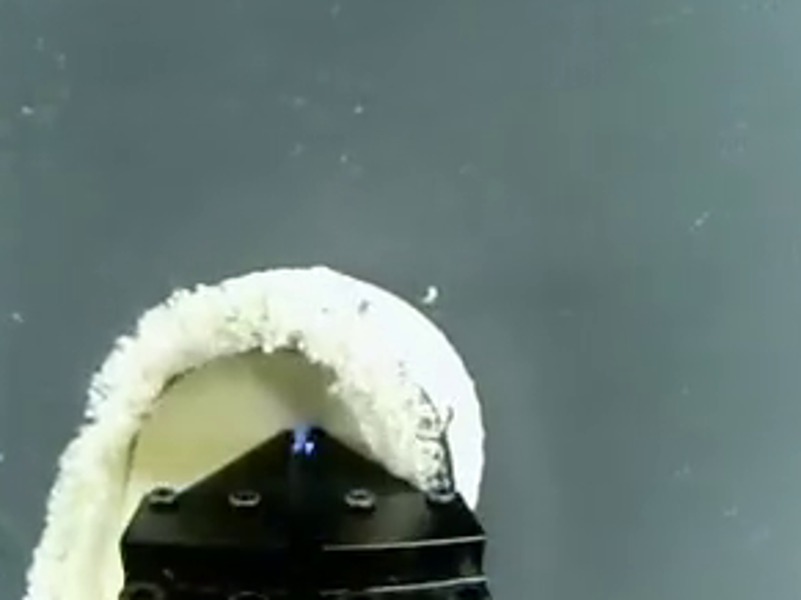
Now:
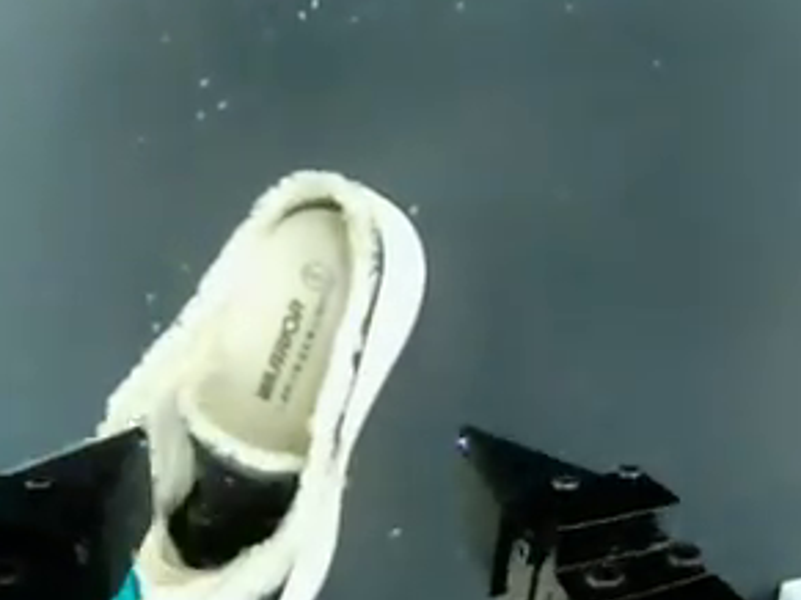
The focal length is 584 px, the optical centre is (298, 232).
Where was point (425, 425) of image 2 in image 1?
out of view
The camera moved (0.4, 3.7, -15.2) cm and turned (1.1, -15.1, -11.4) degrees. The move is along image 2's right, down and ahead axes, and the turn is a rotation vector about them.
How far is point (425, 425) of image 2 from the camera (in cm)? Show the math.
In image 1: out of view, so can't triangulate
Depth ≈ 25.4 cm
